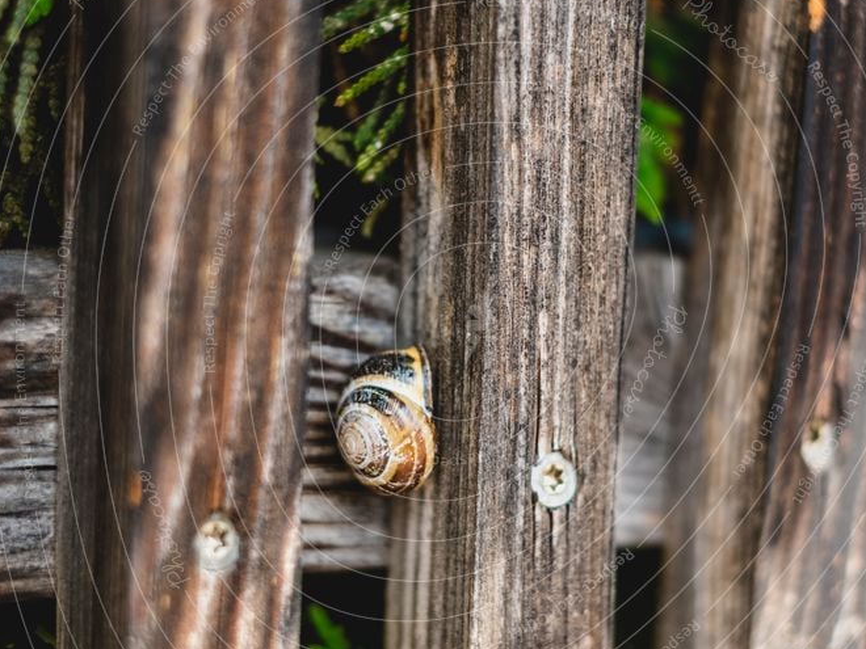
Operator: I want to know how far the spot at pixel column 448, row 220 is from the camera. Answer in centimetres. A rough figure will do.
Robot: 25 cm.
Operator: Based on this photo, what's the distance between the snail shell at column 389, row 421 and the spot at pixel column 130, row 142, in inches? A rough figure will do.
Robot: 3 in.
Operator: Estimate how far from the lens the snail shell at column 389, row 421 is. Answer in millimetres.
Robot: 247 mm.
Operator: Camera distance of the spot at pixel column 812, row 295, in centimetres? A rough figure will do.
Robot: 29 cm.
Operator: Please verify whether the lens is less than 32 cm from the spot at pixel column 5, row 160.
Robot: Yes.
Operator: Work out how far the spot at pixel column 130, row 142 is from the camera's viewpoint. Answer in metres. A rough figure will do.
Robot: 0.23 m.
